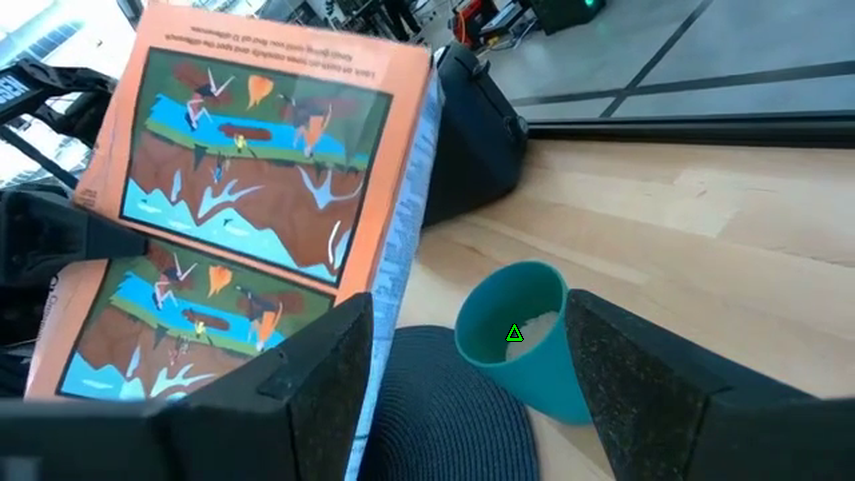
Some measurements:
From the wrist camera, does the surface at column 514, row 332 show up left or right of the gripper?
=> Right
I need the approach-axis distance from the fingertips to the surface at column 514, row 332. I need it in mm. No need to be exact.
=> Roughly 178 mm
